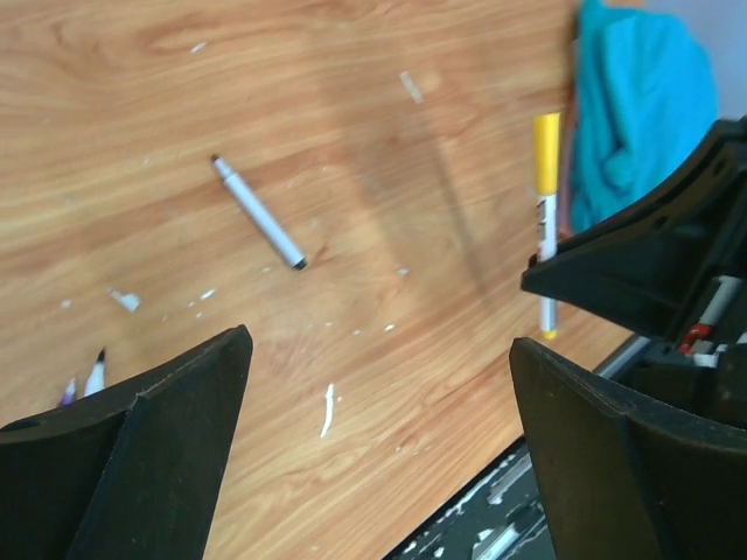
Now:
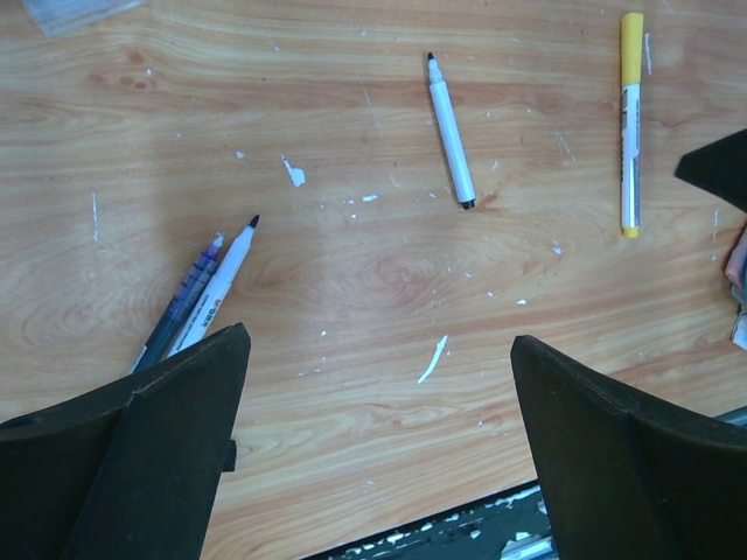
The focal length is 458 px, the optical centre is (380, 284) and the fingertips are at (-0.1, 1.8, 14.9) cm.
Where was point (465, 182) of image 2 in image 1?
[290, 248]
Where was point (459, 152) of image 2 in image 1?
[273, 225]
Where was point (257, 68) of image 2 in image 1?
[54, 224]
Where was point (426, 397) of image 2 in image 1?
[336, 446]
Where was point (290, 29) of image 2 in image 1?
[74, 181]
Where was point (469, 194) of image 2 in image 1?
[298, 256]
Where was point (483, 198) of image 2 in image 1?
[315, 255]
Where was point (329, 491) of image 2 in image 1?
out of view
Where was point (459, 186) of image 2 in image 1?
[285, 253]
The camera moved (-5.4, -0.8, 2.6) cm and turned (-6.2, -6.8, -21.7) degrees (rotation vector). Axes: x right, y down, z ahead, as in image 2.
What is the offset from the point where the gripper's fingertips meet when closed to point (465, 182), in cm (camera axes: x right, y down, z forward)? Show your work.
Match in image 1: (290, 248)
Lens distortion: small
With the camera's turn undone = (290, 248) rotated by (6.2, 6.8, 21.7) degrees = (372, 179)
Disparity in x = 372 - 465 = -93 px
Pixels from centre = 372 - 380 = -8 px
Depth = (focal length × move right - pixels from centre × move ahead) / disparity = (458 × (-5.4) - (-8) × 2.6) / (-93) = (-2473.2 - (-20.8)) / (-93) = -2452.4 / (-93) = 26.4 cm
Right of the camera = (x - centre x) × depth / focal length = (465 - 380) × 26.4 / 458 = 4.9 cm
Down from the camera = (y - centre y) × depth / focal length = (182 - 284) × 26.4 / 458 = -5.9 cm
Offset = (right, down, depth) - fingertips = (4.9, -5.9, 26.4) - (-0.1, 1.8, 14.9) = (5.0, -7.7, 11.5) cm
Between the fingers? no
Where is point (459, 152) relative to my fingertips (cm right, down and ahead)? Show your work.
Match in image 1: (273, 225)
Lens distortion: small
With the camera's turn undone = (273, 225) rotated by (6.2, 6.8, 21.7) degrees = (365, 150)
Disparity in x = 365 - 459 = -94 px
Pixels from centre = 365 - 380 = -15 px
Depth = (focal length × move right - pixels from centre × move ahead) / disparity = (458 × (-5.4) - (-15) × 2.6) / (-94) = (-2473.2 - (-39)) / (-94) = -2434.2 / (-94) = 25.9 cm
Right of the camera = (x - centre x) × depth / focal length = (459 - 380) × 25.9 / 458 = 4.5 cm
Down from the camera = (y - centre y) × depth / focal length = (152 - 284) × 25.9 / 458 = -7.5 cm
Offset = (right, down, depth) - fingertips = (4.5, -7.5, 25.9) - (-0.1, 1.8, 14.9) = (4.6, -9.3, 11.0) cm
Between the fingers? no
